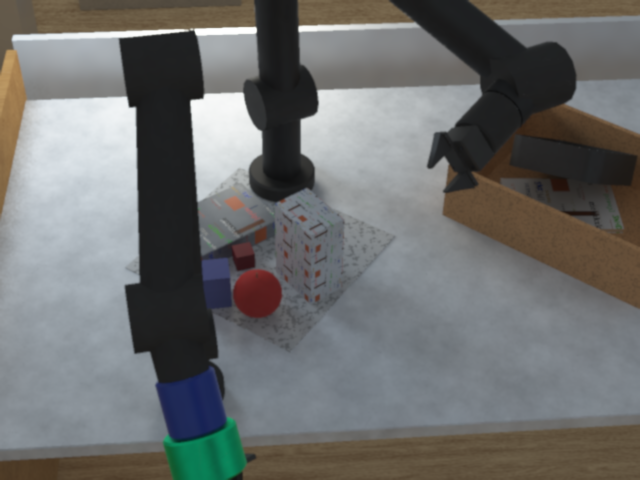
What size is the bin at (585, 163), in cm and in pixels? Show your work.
True size ≈ 23.2 cm
Endpoints: (512, 148), (633, 173)
Apparent size = √((633 − 512)² + (173 − 148)²) = 124 px
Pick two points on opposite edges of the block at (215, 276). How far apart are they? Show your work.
True size ≈ 8.4 cm
Endpoints: (214, 259), (219, 307)
Apparent size = √((219 − 214)² + (307 − 259)²) = 48 px
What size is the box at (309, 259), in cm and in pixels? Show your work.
True size ≈ 19.4 cm
Endpoints: (309, 190), (309, 303)
Apparent size = 303 − 190 = 113 px
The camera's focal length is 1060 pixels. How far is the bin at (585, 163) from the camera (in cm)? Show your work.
Depth = focal length × true size ÷ apparent size = 1060 × 23.2 ÷ 124 = 198.3 cm
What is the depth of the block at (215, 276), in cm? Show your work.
Depth = focal length × true size ÷ apparent size = 1060 × 8.4 ÷ 48 = 185.5 cm
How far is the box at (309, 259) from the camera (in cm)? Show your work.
Depth = focal length × true size ÷ apparent size = 1060 × 19.4 ÷ 113 = 182.0 cm
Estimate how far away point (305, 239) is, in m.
1.727
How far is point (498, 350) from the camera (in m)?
1.746
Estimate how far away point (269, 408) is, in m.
1.652
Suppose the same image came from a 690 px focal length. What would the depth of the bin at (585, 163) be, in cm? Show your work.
Depth = focal length × true size ÷ apparent size = 690 × 23.2 ÷ 124 = 129.1 cm
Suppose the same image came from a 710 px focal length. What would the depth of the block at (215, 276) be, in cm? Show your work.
Depth = focal length × true size ÷ apparent size = 710 × 8.4 ÷ 48 = 124.2 cm
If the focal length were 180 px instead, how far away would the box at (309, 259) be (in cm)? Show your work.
Depth = focal length × true size ÷ apparent size = 180 × 19.4 ÷ 113 = 30.9 cm
